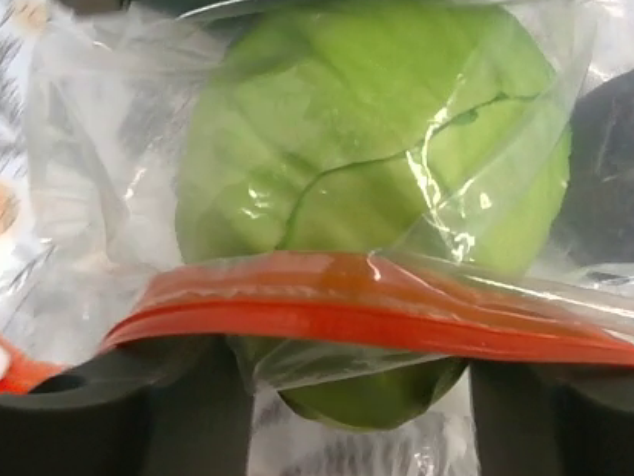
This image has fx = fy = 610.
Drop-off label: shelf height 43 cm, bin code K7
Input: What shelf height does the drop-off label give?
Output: 43 cm
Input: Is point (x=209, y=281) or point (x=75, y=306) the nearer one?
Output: point (x=209, y=281)
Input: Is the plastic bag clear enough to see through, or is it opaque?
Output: The bag is clear enough to see through.
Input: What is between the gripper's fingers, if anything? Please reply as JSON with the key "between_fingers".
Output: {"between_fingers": "the lower end of a round green leafy-looking object in clear plastic"}
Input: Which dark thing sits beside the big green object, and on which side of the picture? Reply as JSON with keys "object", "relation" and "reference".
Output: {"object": "dark rounded thing", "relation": "to the right of", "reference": "big green object"}
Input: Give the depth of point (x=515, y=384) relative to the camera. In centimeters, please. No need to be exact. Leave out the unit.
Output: 10
